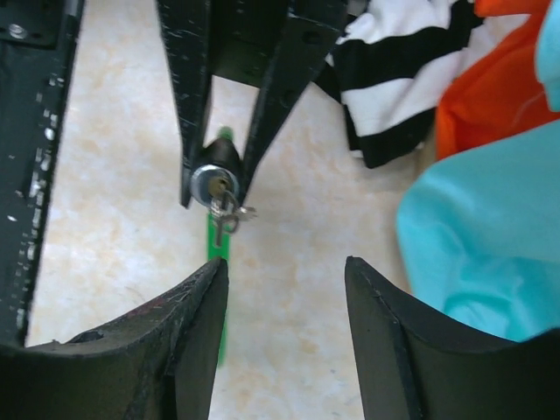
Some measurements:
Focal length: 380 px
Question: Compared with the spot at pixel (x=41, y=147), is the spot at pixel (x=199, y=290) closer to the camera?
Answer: Yes.

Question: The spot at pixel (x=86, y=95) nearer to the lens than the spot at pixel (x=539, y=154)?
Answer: No.

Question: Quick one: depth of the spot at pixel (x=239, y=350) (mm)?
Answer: ~400 millimetres.

